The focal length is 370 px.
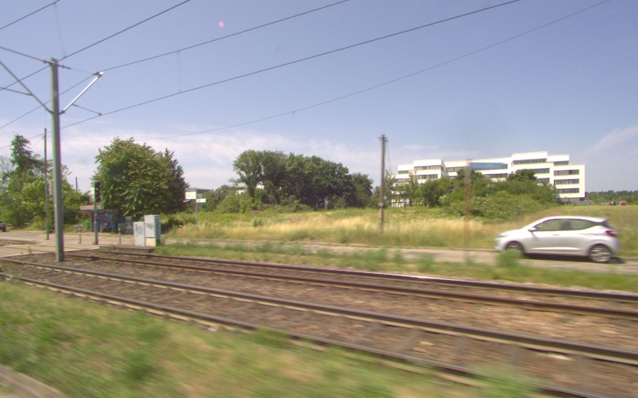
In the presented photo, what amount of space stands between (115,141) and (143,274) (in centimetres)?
2686

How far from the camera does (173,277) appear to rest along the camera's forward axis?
9.82 meters

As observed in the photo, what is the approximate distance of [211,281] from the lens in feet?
30.3

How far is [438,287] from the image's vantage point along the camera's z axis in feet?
28.3

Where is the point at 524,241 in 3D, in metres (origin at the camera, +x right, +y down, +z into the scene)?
(7.22, 1.45, 13.13)

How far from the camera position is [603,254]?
12.0 metres

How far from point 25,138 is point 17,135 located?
1.20 meters

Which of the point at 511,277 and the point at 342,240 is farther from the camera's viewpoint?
the point at 342,240

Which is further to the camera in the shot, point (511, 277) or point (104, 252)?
point (104, 252)

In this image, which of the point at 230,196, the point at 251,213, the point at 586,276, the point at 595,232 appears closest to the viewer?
the point at 586,276

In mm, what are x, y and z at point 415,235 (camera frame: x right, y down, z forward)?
(4804, 1751, 18442)

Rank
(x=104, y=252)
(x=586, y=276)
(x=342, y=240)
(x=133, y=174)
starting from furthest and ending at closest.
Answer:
(x=133, y=174) → (x=342, y=240) → (x=104, y=252) → (x=586, y=276)

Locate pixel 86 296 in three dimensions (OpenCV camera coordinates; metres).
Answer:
(-4.94, 2.00, 7.70)

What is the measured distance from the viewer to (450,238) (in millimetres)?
17826

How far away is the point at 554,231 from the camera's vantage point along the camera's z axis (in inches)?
545

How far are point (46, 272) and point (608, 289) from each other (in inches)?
594

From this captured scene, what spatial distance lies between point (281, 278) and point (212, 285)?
1724 millimetres

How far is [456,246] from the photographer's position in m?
17.0

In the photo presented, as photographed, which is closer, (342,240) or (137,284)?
(137,284)

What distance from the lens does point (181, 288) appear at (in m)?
8.50

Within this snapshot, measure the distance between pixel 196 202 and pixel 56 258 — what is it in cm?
1287

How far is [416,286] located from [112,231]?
3076 centimetres

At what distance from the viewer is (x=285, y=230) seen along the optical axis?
895 inches
